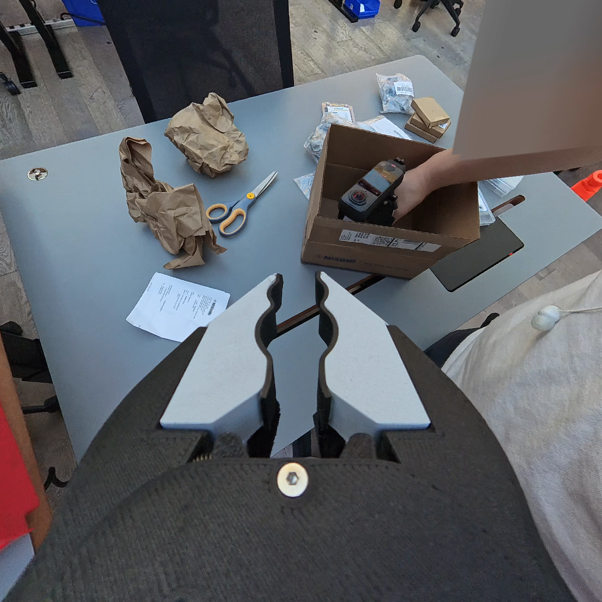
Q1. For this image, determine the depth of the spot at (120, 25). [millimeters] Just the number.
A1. 567

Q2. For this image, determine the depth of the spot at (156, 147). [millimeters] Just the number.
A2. 586

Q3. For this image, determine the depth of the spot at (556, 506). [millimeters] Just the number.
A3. 191

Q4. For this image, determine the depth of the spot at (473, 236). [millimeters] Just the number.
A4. 369

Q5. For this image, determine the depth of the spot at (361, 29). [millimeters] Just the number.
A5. 2285

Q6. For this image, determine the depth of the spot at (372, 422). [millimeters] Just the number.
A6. 64

